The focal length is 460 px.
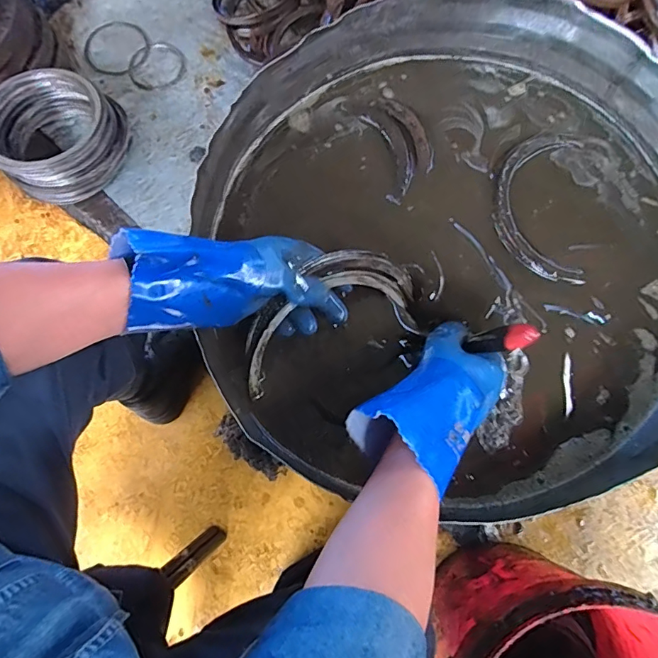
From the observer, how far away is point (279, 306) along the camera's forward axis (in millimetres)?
475

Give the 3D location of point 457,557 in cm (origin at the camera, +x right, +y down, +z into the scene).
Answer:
(20.2, 36.5, 71.8)

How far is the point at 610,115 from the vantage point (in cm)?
60.3

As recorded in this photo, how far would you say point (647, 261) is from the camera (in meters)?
0.548

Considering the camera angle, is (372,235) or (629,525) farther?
(629,525)

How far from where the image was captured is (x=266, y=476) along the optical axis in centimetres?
77.7

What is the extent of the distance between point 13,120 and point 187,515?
81.0cm

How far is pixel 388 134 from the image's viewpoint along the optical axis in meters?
0.585

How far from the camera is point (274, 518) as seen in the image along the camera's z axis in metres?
0.769

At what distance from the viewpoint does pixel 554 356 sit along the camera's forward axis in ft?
1.707

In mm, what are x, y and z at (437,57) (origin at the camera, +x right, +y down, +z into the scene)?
(138, -349, 612)

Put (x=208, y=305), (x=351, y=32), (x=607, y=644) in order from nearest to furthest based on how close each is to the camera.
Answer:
(x=208, y=305) → (x=351, y=32) → (x=607, y=644)

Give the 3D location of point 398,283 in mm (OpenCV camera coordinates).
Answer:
(80, -52, 538)

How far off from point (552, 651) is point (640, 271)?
1.851 feet

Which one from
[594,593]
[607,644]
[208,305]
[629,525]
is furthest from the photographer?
[629,525]

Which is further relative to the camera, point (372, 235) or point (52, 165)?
point (52, 165)

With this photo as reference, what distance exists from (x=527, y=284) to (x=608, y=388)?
14.2 cm

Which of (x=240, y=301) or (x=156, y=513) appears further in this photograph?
(x=156, y=513)

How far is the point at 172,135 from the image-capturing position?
3.026 feet

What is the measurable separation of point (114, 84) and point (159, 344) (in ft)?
1.960

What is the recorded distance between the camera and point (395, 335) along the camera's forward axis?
0.524 m

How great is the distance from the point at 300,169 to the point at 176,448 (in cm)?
53.1

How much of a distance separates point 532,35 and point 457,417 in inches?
18.95
